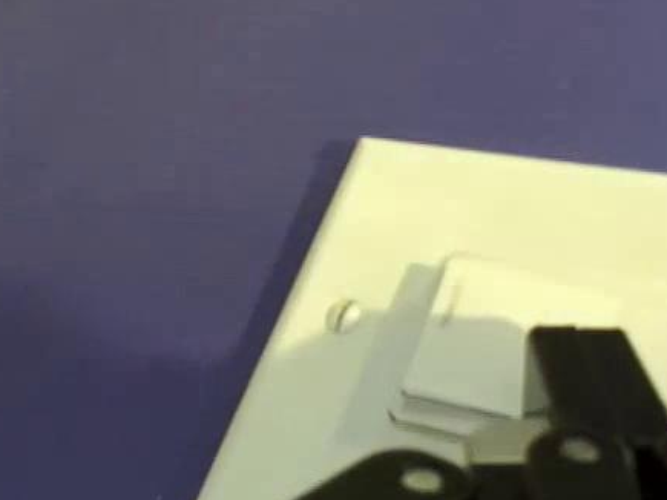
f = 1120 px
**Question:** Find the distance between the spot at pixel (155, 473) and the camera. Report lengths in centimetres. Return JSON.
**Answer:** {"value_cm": 20.9}

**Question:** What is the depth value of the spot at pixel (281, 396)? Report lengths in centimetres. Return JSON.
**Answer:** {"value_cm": 20.6}

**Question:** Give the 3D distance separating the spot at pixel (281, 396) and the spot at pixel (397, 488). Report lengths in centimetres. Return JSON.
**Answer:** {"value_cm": 9.1}

